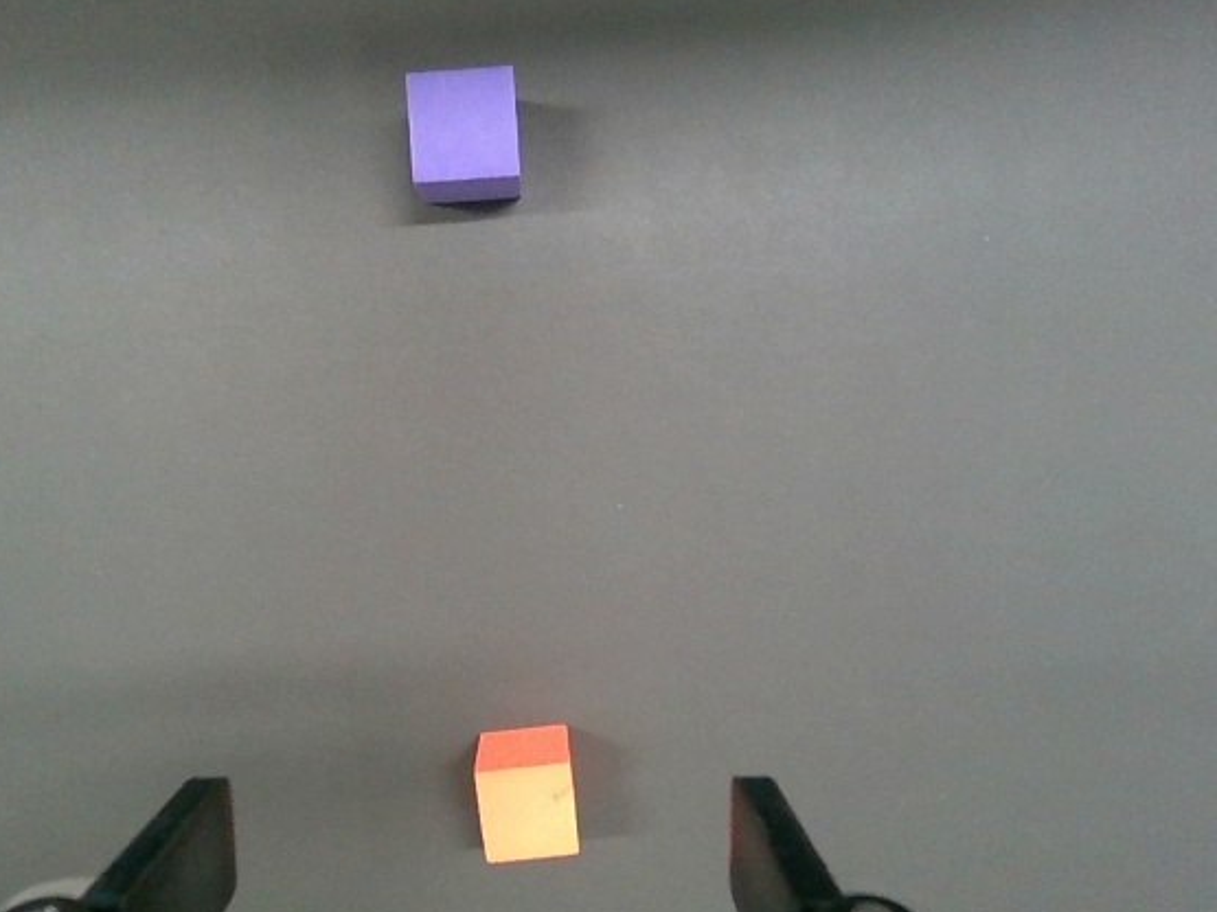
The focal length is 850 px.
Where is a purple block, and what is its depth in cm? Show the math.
Location: (463, 132)
Opposite edges: (412, 139), (517, 132)
Span in pixels = √((517 - 412)² + (139 - 132)²) = 105 px
Physical span ≈ 6.0 cm
Distance from the camera = focal length · physical span / span in pixels = 850 · 6.0 / 105 = 48.6 cm
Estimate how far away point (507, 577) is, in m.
0.576
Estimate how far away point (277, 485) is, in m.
0.568
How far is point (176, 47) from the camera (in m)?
0.528
